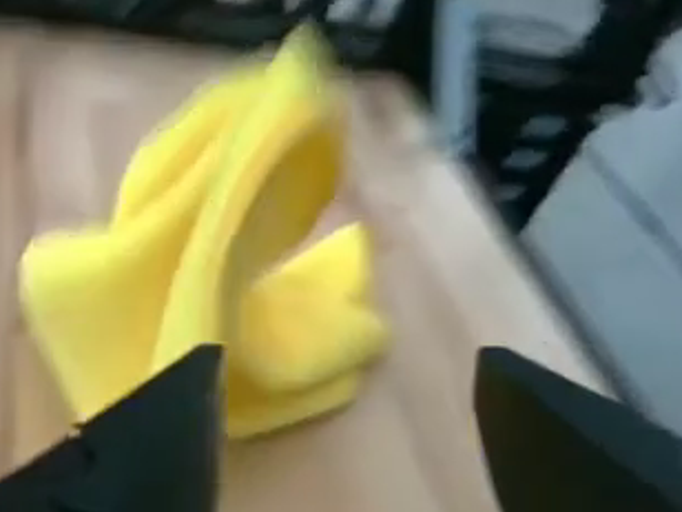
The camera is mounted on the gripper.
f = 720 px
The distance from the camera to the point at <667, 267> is 2.315 metres.
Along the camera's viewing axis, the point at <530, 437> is 0.083 metres out.
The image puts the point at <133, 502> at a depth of 0.061 metres.
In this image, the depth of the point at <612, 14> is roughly 0.704 metres.
